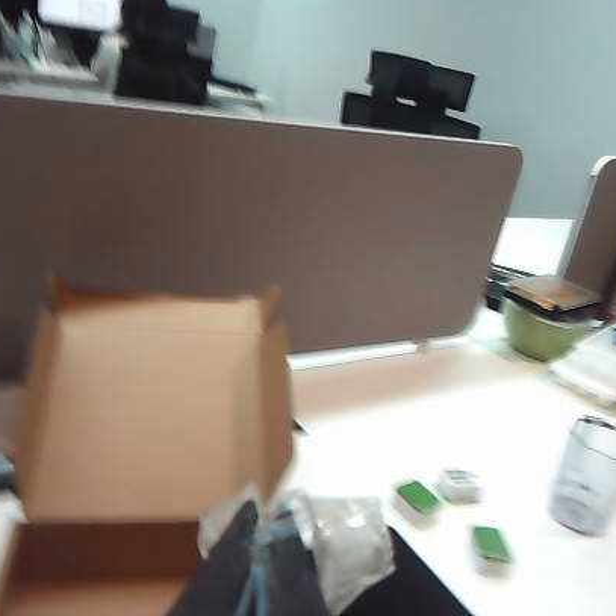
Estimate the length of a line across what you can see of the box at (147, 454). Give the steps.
Actual size ≈ 21.4 cm
Edges: (15, 451), (288, 459)
Apparent size = √((288 − 15)² + (459 − 451)²) = 273 px
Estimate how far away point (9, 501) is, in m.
0.62
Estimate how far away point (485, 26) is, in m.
3.58
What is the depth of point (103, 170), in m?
0.69
